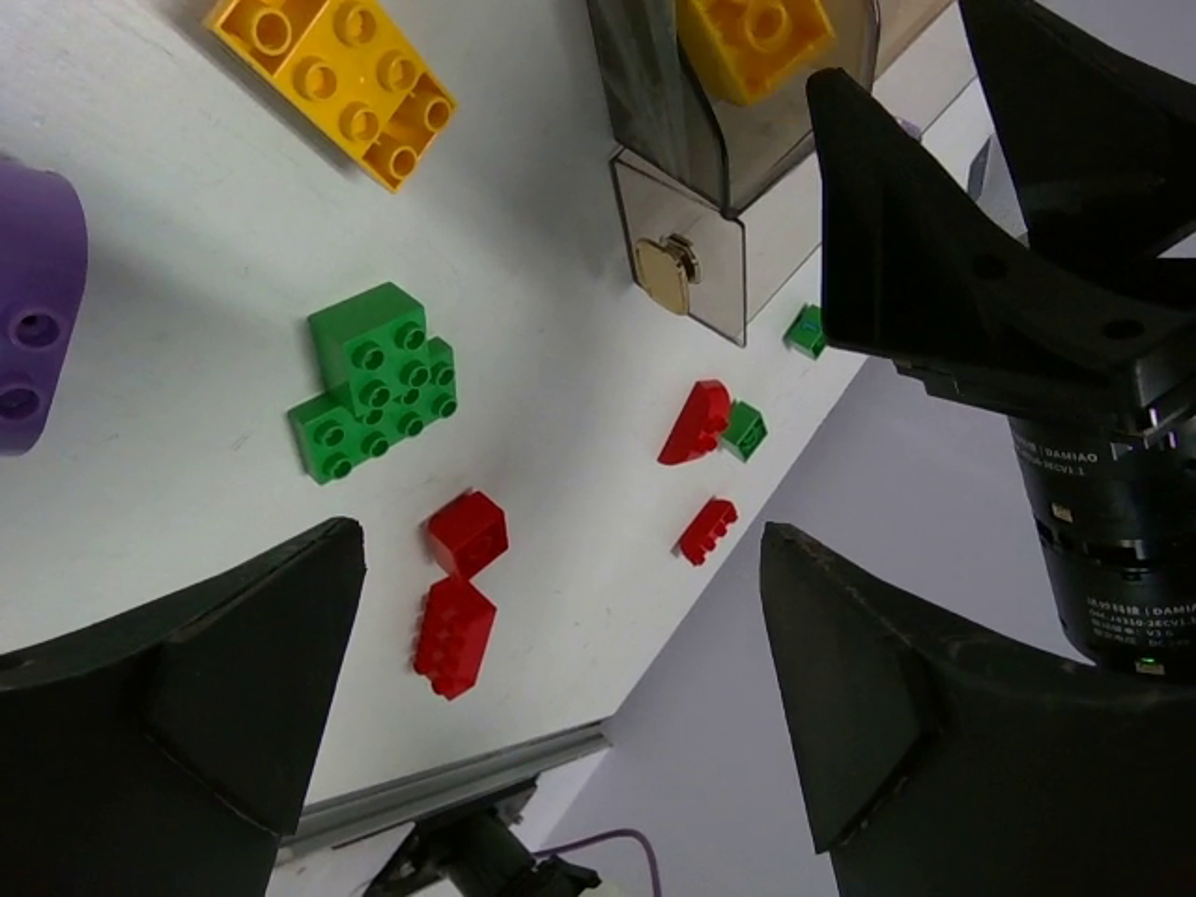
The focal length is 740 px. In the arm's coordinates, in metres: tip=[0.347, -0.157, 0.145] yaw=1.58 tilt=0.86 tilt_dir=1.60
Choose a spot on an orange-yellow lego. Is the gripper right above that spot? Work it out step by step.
Orange-yellow lego: pixel (333, 56)
Going straight down, the gripper lands at: (221, 288)
Error right in the image ~ 0.041 m
Error up in the image ~ 0.055 m
Image right, in the arm's axes = (cos(yaw), sin(yaw)) = (cos(1.58), sin(1.58)) = (-0.009, 1.000)
Image up, in the arm's axes = (-sin(yaw), cos(yaw)) = (-1.000, -0.009)
Move = error right * image right + error up * image up = 0.041 * (-0.009, 1.000) + 0.055 * (-1.000, -0.009) = (-0.055, 0.041) m
New position = tip + move = (0.347, -0.157) + (-0.055, 0.041) = (0.292, -0.116) m
Length of the move = sqrt((-0.055)**2 + 0.041**2) = 0.069 m
Lined up (within 0.02 m)? 0.069 >= 0.02, so no
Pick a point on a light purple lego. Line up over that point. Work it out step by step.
Light purple lego: pixel (43, 228)
Going straight down, the gripper lands at: (221, 288)
Error right in the image ~ -0.036 m
Error up in the image ~ 0.049 m
Image right, in the arm's axes = (cos(yaw), sin(yaw)) = (cos(1.58), sin(1.58)) = (-0.009, 1.000)
Image up, in the arm's axes = (-sin(yaw), cos(yaw)) = (-1.000, -0.009)
Move = error right * image right + error up * image up = -0.036 * (-0.009, 1.000) + 0.049 * (-1.000, -0.009) = (-0.049, -0.036) m
New position = tip + move = (0.347, -0.157) + (-0.049, -0.036) = (0.298, -0.193) m
Length of the move = sqrt((-0.049)**2 + (-0.036)**2) = 0.061 m
Lined up before moving (within 0.02 m)? 0.061 >= 0.02, so no
